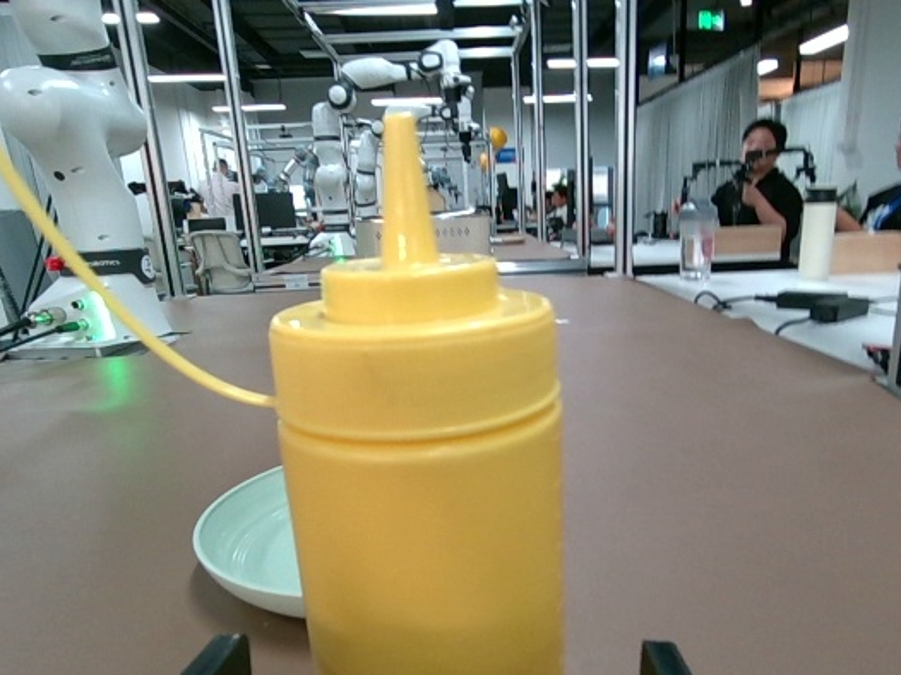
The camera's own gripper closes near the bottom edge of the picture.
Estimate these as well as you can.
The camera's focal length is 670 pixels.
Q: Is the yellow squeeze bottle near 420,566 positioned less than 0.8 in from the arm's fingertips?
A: Nope.
